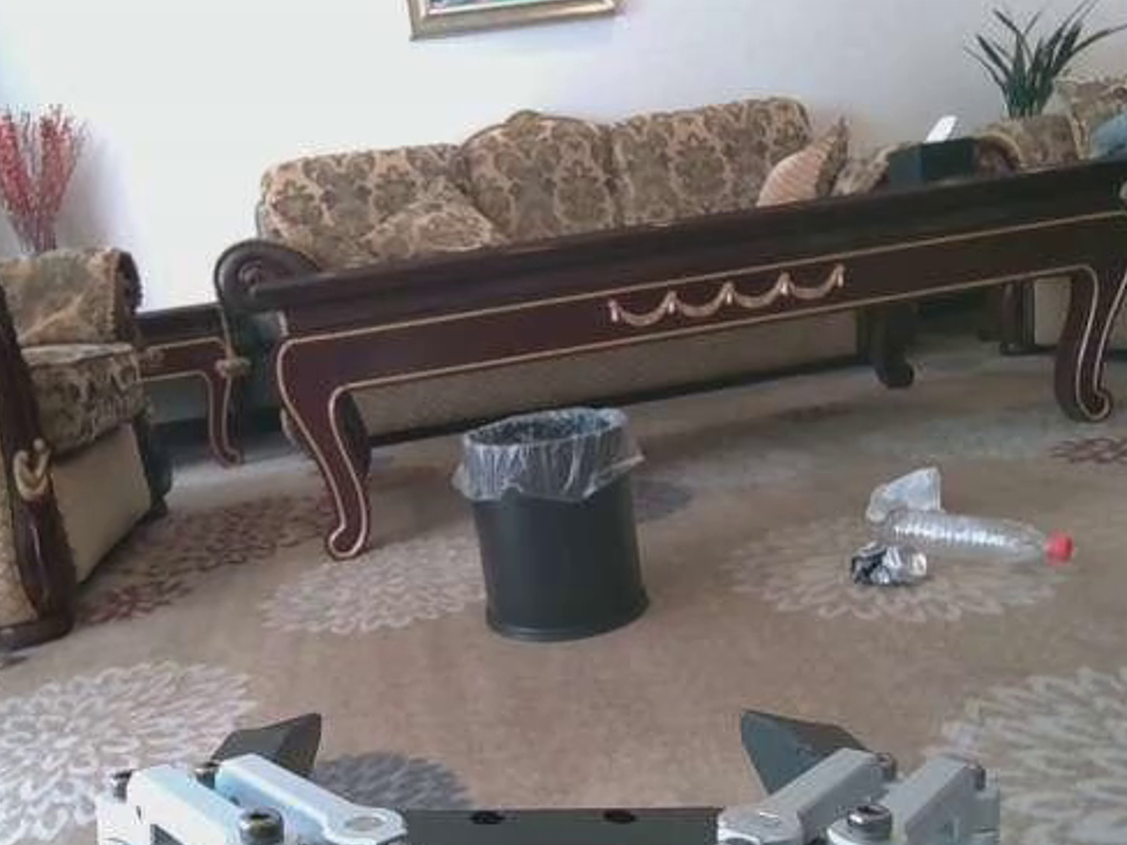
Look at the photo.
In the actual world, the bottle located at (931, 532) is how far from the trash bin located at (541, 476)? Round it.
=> around 57 cm
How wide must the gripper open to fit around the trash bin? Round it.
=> around 20 cm
